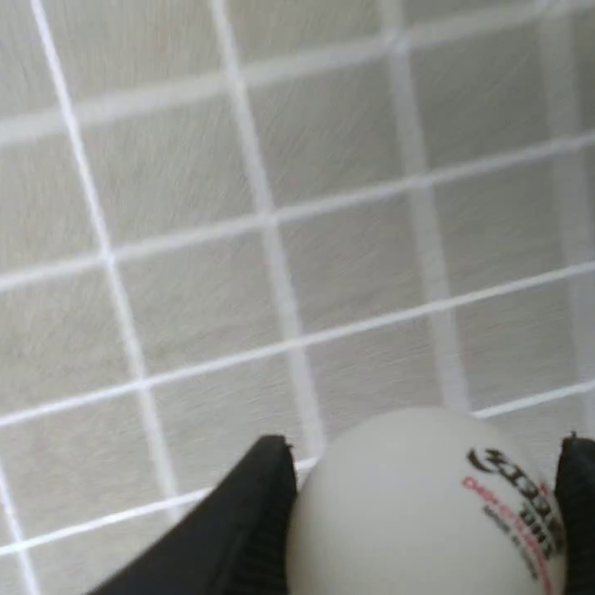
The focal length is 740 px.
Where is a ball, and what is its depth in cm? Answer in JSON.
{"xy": [426, 511], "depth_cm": 9.6}
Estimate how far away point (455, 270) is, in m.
0.26
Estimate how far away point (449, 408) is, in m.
0.27
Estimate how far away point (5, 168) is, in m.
0.23
